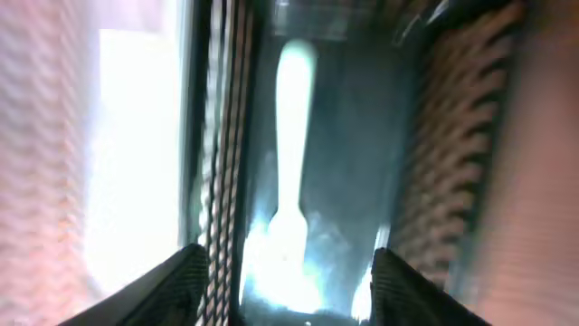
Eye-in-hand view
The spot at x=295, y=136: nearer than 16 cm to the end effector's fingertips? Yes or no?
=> Yes
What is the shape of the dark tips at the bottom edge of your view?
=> Rounded
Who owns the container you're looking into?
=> I can't tell from the photo
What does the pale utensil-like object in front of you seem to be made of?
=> Probably plastic
